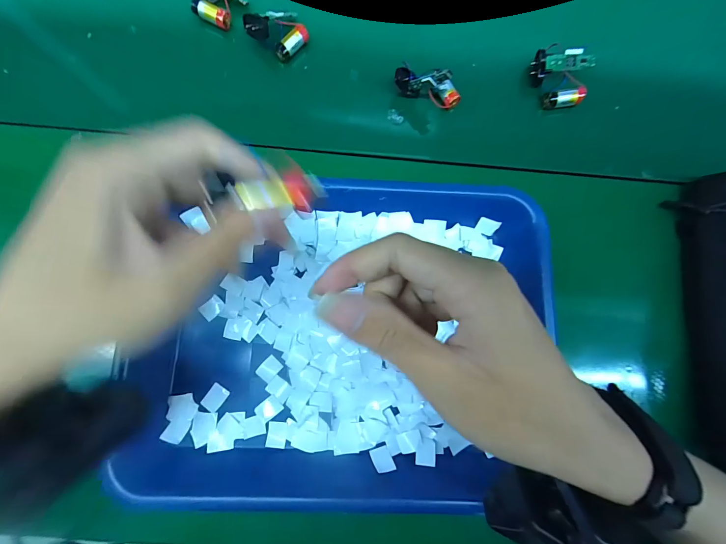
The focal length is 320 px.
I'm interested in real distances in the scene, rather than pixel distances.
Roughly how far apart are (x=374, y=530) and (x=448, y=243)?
0.249m

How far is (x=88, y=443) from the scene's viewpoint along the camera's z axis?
0.518 ft

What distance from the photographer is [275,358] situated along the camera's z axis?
10.66 inches

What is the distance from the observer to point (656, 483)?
0.435 feet

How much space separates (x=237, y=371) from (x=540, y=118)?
0.390 m

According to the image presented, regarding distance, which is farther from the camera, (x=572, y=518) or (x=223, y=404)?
(x=223, y=404)

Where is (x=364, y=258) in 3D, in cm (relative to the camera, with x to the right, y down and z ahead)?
(0.1, -0.6, 14.2)

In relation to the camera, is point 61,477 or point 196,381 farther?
point 196,381

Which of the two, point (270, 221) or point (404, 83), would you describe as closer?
point (270, 221)

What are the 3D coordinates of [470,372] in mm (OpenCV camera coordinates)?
(41, 38, 122)

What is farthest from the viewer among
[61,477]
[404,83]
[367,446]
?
[404,83]

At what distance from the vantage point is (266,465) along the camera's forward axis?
0.851 ft

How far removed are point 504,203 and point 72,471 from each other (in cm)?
34.2

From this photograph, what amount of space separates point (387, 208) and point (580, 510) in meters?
0.228

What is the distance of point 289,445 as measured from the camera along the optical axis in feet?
0.854

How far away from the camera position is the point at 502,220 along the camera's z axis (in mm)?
293

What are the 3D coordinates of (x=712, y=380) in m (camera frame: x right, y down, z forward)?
(0.289, 0.090, 0.266)

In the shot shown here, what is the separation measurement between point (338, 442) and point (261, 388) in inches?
3.02

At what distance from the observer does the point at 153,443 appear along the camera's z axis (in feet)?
0.807

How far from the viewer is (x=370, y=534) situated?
0.260m

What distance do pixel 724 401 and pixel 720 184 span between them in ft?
0.630

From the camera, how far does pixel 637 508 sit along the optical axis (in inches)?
5.31

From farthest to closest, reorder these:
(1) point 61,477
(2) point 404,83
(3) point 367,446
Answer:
(2) point 404,83, (3) point 367,446, (1) point 61,477
